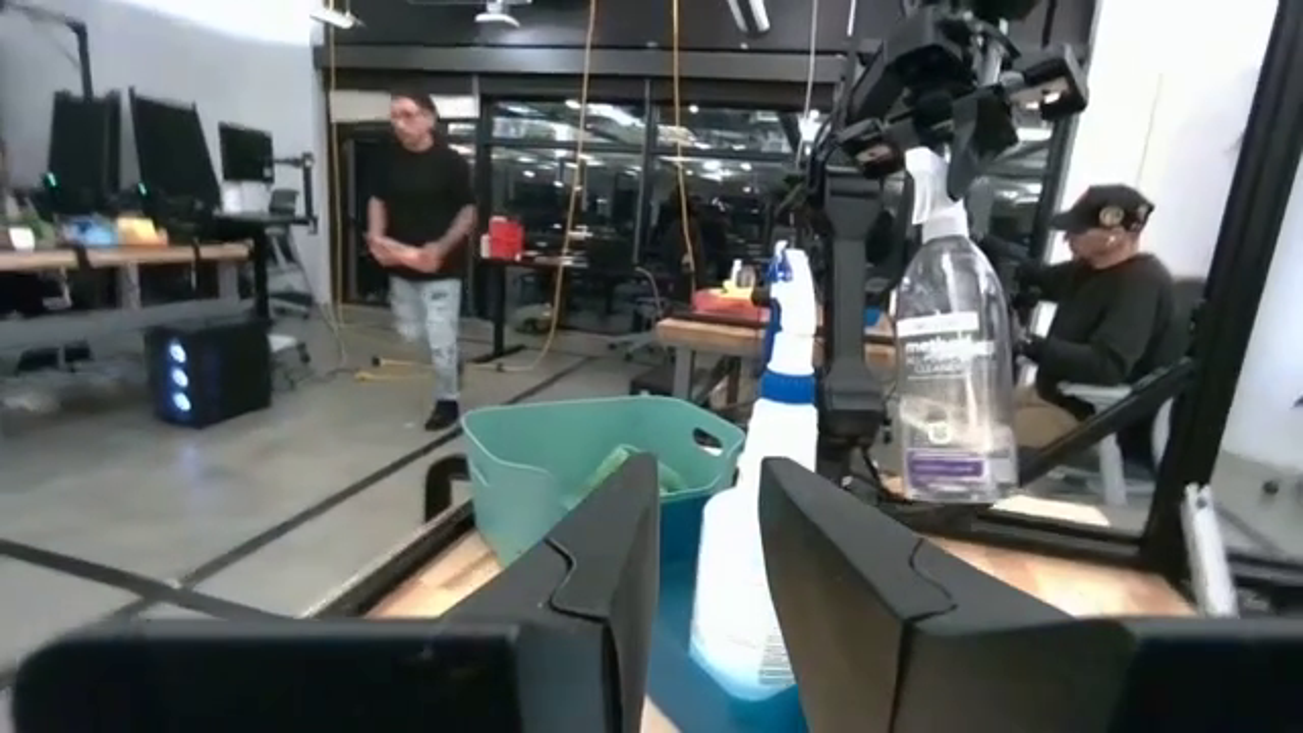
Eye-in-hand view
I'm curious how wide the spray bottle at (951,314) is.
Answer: Approximately 8.0 cm.
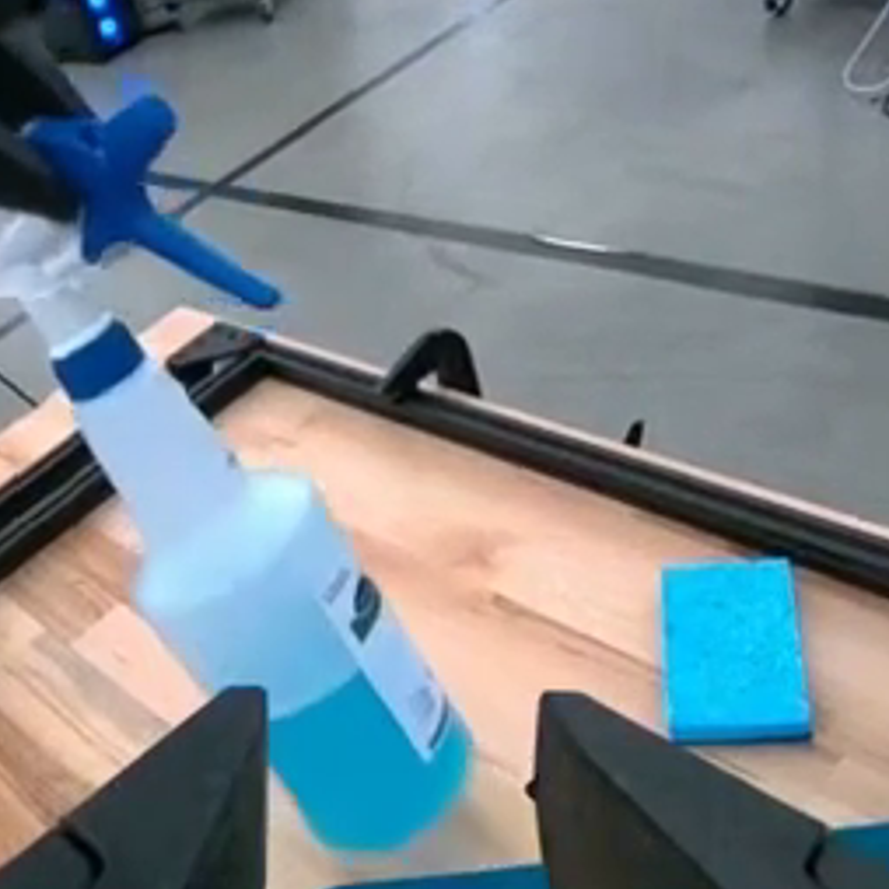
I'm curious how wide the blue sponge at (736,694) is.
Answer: Approximately 6.1 cm.
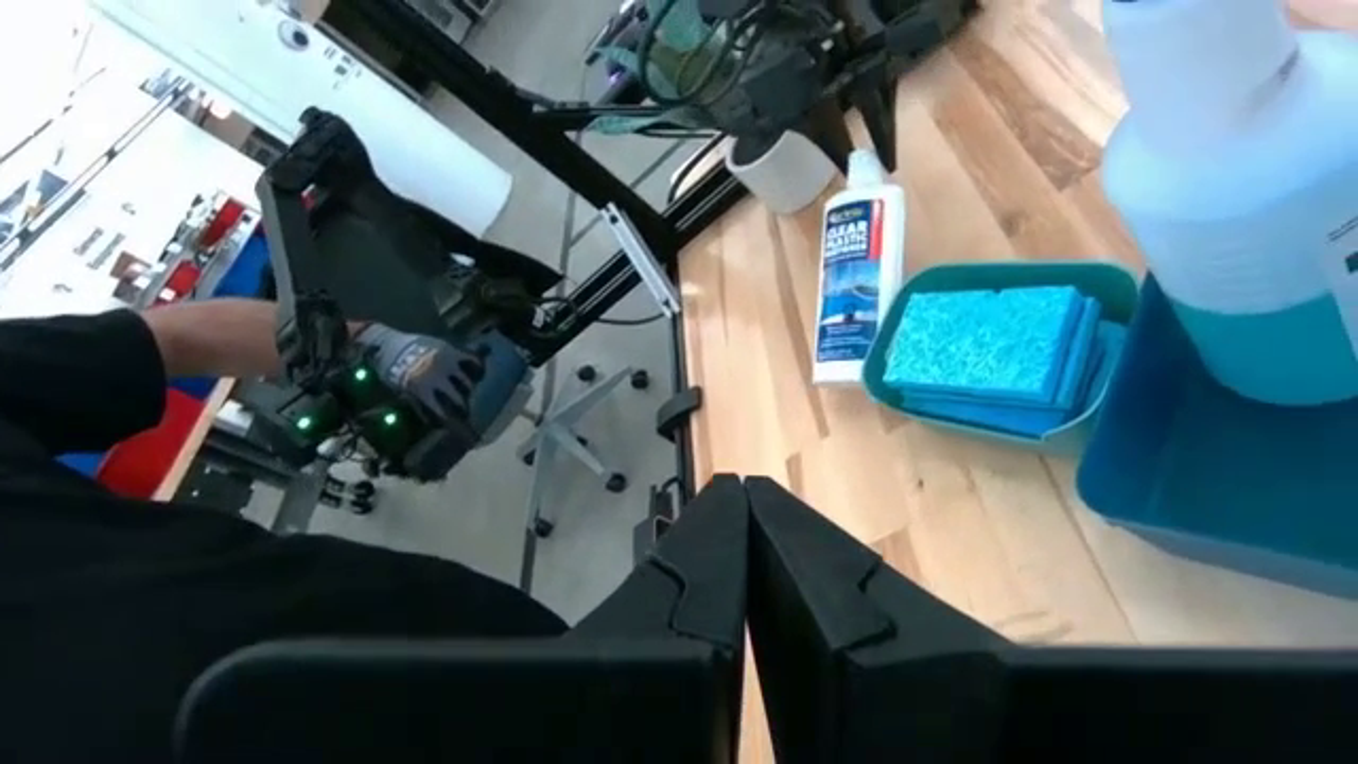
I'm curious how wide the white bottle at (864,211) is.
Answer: Approximately 6.0 cm.
